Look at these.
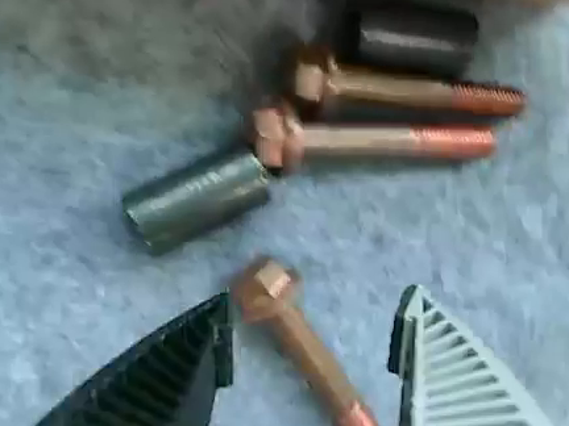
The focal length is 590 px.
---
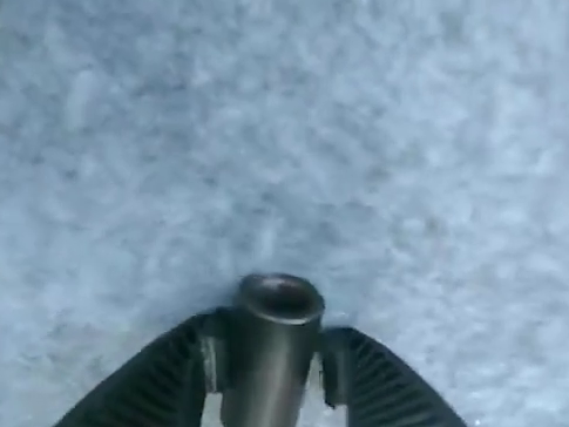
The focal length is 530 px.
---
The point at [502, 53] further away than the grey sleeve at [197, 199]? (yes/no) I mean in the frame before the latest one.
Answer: Yes.
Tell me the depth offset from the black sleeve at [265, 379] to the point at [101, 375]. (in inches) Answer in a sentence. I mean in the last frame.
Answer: Taking the black sleeve at [265, 379] as the reference, the point at [101, 375] is farther away by 1.0 inches.
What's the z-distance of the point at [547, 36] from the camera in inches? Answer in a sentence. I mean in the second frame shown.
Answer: The image puts the point at [547, 36] at a depth of 3.7 inches.
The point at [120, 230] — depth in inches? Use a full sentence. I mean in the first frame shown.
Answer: The distance from the camera to the point at [120, 230] comes out to 5.7 inches.
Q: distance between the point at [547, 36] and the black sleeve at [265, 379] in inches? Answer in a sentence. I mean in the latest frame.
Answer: In the real scene, the point at [547, 36] and the black sleeve at [265, 379] are separated by 3.3 inches, point to point.
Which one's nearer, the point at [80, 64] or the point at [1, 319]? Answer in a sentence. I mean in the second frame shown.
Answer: Between the point at [80, 64] and the point at [1, 319], the one more in the foreground is the point at [80, 64].
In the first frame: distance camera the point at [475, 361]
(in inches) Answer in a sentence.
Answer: The point at [475, 361] lies at roughly 4.0 inches from the camera.
